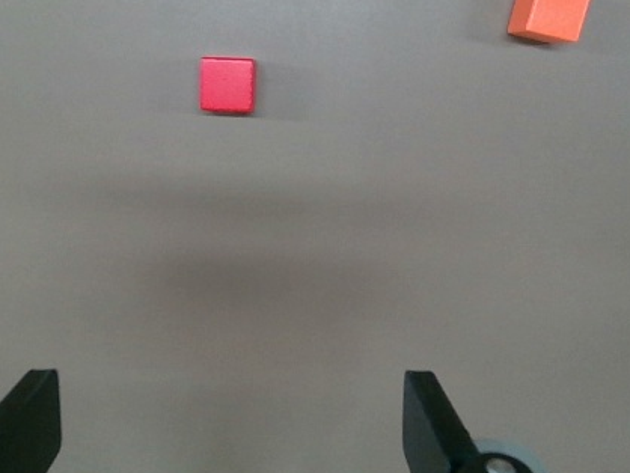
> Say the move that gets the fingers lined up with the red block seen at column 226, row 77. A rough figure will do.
left: 30 millimeters, up: 107 millimeters
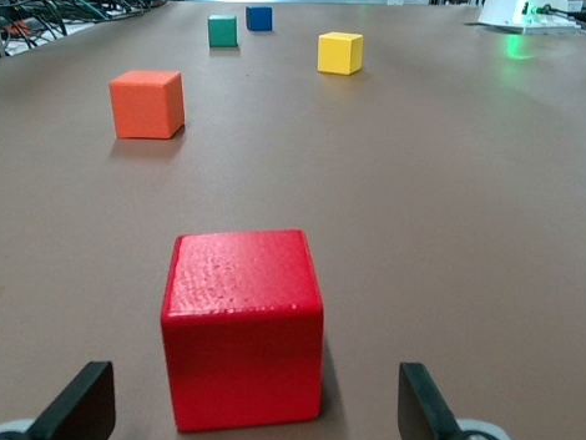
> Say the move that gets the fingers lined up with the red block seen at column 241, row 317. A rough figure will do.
left: 4 millimeters, up: 25 millimeters
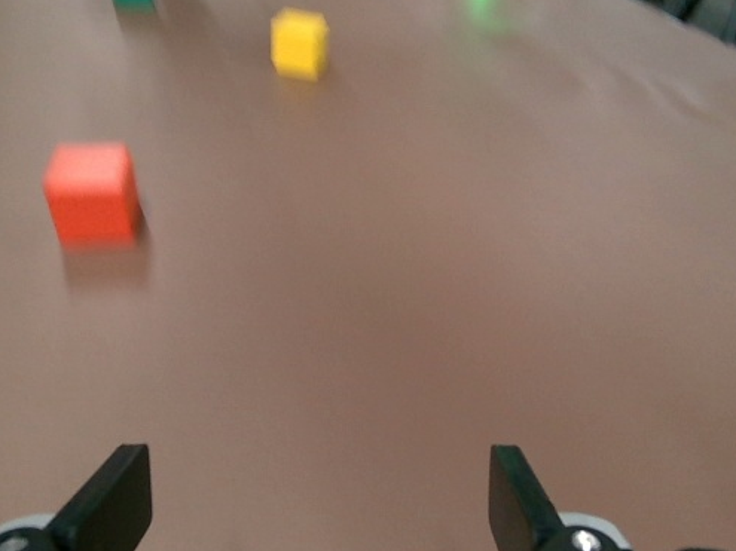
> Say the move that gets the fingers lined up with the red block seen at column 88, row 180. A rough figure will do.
left: 171 millimeters, up: 82 millimeters
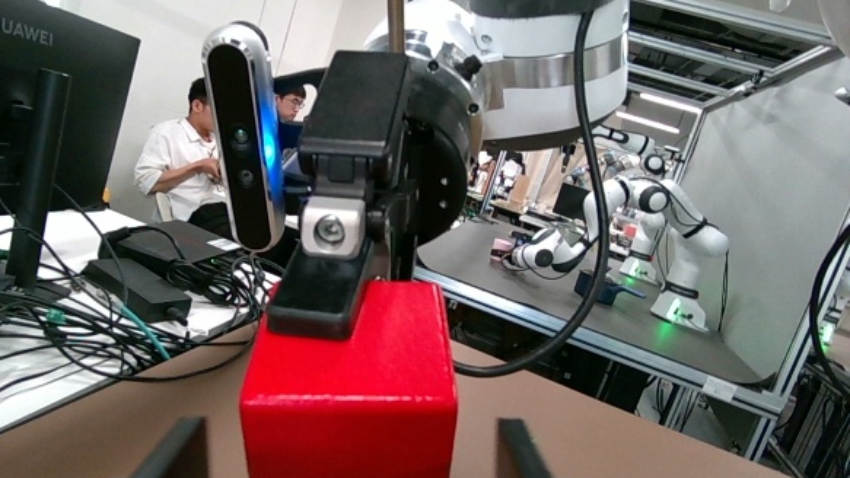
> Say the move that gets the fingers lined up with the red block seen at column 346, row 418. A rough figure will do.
left: 1 millimeter, up: 8 millimeters
